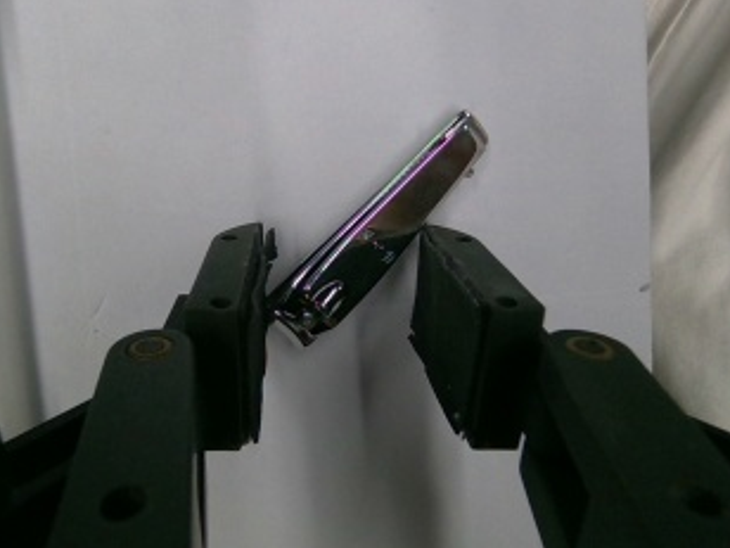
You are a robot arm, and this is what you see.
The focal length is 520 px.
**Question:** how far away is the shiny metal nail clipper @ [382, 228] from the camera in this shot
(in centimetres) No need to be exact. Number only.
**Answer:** 10

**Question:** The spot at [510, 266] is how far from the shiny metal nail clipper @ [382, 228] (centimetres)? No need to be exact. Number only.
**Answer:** 3

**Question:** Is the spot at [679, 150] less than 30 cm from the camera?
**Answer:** Yes

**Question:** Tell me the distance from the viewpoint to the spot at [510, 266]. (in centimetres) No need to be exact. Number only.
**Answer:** 11

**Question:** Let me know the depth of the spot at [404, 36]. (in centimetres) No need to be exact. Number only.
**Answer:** 11

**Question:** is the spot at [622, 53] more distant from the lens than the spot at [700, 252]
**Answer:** No

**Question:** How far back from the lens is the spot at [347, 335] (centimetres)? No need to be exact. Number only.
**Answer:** 11

